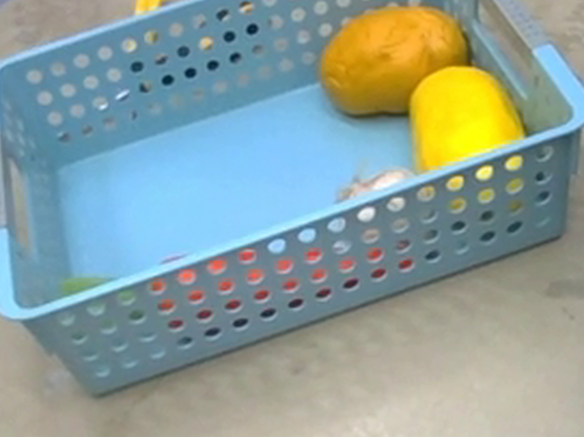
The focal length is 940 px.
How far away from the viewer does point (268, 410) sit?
0.464 metres

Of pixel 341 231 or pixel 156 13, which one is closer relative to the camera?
pixel 341 231

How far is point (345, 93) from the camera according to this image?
0.579 metres

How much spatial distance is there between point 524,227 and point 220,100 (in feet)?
0.758

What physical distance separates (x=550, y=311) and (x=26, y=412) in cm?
27.9

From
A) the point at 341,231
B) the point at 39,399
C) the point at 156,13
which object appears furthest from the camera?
the point at 156,13

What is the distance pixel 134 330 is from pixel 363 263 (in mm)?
117

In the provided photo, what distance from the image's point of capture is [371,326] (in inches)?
19.17

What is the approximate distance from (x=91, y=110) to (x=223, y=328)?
0.200 meters

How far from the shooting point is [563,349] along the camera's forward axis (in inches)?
17.79

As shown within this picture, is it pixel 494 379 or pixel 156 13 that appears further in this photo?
pixel 156 13

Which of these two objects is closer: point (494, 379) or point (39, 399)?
point (494, 379)

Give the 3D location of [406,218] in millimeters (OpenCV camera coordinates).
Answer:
(55, 1, 451)

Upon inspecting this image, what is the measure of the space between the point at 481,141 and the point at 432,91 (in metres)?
0.059

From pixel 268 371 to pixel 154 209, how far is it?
146mm

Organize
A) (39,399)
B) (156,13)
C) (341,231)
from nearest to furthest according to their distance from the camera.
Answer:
(341,231), (39,399), (156,13)

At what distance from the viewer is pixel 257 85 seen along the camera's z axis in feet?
2.037

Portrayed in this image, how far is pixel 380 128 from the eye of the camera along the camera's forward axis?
58.7cm

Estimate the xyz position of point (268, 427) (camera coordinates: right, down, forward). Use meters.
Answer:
(-0.012, 0.104, 0.457)

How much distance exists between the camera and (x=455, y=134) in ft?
1.602

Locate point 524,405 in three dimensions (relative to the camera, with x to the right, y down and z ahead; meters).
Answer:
(0.111, 0.089, 0.434)

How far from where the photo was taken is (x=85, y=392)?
1.628ft

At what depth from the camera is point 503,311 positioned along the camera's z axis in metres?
0.475
